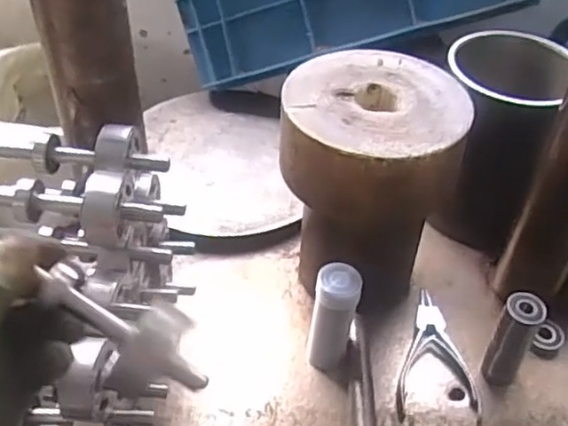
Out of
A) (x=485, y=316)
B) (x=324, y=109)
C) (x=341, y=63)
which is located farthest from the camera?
(x=485, y=316)

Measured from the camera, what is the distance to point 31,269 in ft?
1.056

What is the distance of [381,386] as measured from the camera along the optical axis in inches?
22.28

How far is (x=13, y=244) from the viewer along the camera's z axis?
31.8 centimetres

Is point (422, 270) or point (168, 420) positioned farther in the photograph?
point (422, 270)

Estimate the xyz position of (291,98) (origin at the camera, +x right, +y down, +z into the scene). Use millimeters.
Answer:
(6, -89, 497)

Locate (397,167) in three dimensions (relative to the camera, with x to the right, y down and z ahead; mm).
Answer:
(80, -32, 452)

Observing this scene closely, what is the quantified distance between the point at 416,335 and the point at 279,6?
0.419 meters

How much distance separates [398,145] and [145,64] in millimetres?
807

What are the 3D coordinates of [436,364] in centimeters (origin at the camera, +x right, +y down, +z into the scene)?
(13.9, 13.8, 58.2)

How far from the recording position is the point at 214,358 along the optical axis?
0.583m

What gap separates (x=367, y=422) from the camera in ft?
1.722

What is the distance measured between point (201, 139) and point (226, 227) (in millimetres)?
154

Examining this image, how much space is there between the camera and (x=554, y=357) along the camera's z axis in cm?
59.8

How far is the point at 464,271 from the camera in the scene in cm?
66.7

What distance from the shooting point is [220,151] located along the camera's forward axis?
2.491ft

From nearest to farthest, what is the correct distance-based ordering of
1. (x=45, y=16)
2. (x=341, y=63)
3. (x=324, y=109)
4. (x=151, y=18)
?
(x=45, y=16) → (x=324, y=109) → (x=341, y=63) → (x=151, y=18)

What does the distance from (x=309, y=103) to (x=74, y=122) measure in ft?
0.595

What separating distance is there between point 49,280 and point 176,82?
2.892 feet

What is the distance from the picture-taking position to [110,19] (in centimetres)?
44.7

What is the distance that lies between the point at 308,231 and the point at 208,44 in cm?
31.7

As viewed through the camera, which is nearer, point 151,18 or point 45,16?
point 45,16

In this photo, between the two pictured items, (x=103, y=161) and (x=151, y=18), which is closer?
(x=103, y=161)
